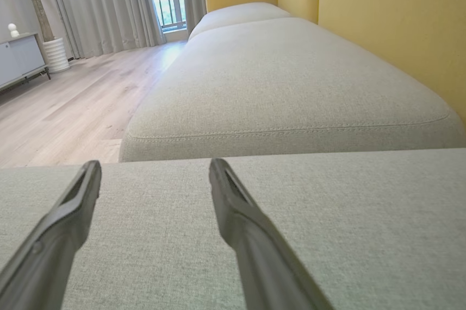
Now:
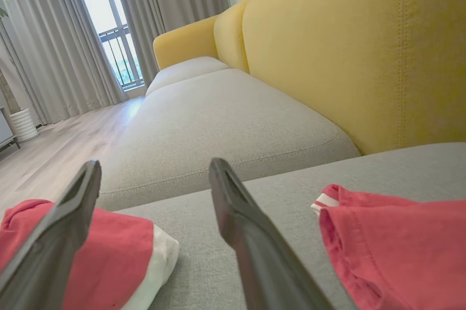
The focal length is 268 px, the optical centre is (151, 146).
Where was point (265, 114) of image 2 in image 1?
[350, 73]
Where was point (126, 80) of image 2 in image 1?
[167, 21]
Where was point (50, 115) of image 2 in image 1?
[83, 49]
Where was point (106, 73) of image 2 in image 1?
[147, 10]
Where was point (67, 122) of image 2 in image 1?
[99, 59]
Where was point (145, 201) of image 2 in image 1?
[184, 155]
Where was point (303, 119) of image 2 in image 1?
[403, 86]
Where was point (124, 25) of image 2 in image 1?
out of view
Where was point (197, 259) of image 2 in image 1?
hidden
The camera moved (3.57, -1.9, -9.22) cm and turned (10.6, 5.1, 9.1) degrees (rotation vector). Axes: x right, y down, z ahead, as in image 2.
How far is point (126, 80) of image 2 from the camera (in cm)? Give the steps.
In image 1: (167, 21)
Lens distortion: small
Corrected for the turn = (167, 21) rotated by (-10.6, -5.1, -9.1) degrees = (128, 78)
Disparity in x = 128 - 126 = 2 px, too small to triangulate
Depth ≈ 386.9 cm
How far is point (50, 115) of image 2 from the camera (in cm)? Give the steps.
In image 1: (83, 49)
Lens distortion: small
Corrected for the turn = (83, 49) rotated by (-10.6, -5.1, -9.1) degrees = (50, 113)
Disparity in y = 113 - 115 = -2 px, too small to triangulate
Depth ≈ 395.4 cm
